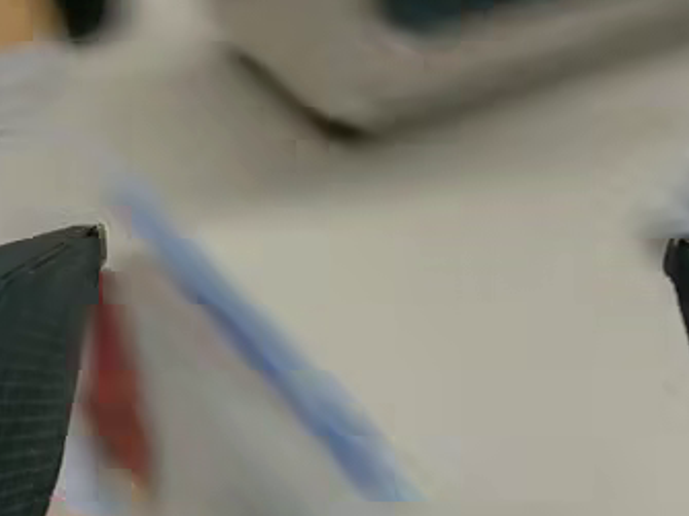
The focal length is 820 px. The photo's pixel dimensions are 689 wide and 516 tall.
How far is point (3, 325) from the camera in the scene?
0.237 ft

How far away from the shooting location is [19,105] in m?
0.41

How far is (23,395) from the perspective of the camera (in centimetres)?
7.7

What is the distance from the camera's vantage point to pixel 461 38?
0.36m

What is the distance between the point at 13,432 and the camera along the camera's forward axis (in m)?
0.07

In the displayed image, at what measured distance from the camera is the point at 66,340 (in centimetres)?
9.1

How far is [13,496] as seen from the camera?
7.5cm

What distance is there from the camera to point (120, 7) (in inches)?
18.05

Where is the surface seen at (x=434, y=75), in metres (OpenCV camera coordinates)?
(0.040, -0.081, 0.355)

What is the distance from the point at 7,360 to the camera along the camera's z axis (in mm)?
73
